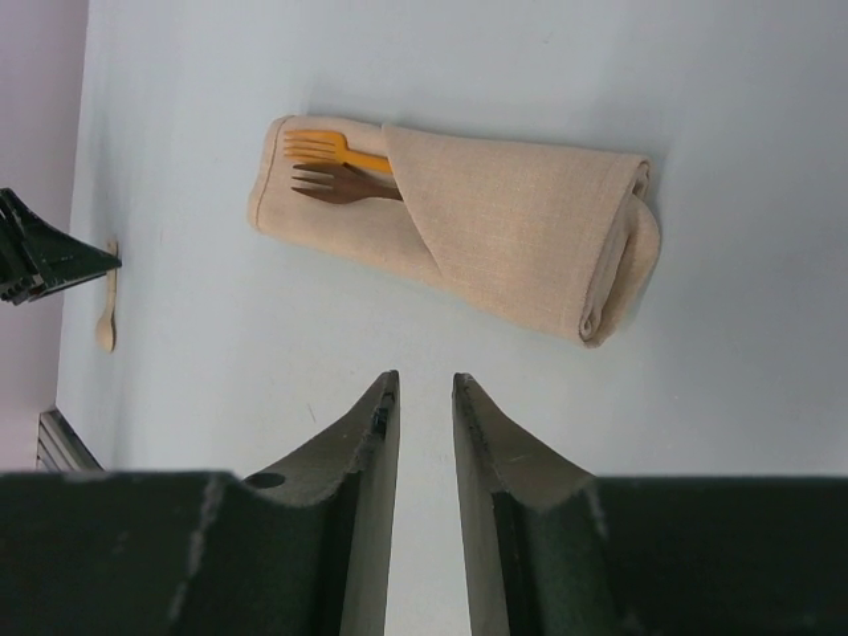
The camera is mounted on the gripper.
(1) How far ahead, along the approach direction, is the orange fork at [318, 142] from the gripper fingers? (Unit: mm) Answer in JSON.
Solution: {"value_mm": 210}
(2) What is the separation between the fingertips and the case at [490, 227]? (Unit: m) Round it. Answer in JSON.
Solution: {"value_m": 0.12}
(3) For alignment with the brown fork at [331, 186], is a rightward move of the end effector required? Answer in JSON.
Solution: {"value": false}
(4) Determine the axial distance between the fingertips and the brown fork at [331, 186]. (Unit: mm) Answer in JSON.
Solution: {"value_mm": 186}
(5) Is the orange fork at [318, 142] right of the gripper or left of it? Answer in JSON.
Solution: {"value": "left"}
